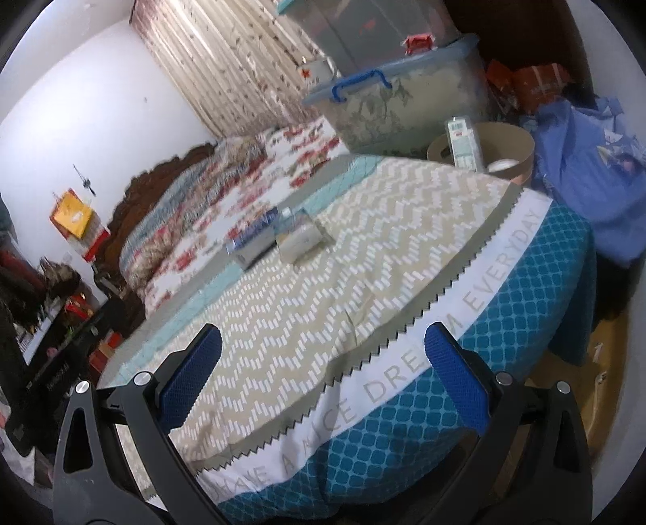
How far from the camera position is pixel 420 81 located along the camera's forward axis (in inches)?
15.14

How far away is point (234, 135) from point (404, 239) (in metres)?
2.281

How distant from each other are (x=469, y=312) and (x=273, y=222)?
1.109 feet

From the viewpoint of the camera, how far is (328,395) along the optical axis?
192 mm

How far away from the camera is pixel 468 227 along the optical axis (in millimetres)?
239

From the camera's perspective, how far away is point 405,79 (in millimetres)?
399

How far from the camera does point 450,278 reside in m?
0.211

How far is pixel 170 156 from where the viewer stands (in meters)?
1.997

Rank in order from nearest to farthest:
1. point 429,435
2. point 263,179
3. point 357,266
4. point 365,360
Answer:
point 429,435 → point 365,360 → point 357,266 → point 263,179

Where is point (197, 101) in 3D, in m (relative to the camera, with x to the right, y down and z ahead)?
(-1.229, -1.558, 1.861)

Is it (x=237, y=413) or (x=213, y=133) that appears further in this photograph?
(x=213, y=133)

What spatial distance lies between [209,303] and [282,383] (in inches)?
10.31

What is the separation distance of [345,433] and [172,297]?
59.7 centimetres

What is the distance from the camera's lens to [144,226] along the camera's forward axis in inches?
66.07

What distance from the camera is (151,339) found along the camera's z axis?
457mm

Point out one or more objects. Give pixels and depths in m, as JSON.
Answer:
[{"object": "round bin", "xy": [521, 149], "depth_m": 0.320}]

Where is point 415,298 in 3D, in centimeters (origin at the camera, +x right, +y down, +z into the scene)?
(8.6, 3.6, 21.8)

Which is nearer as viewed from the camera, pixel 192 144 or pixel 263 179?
pixel 263 179
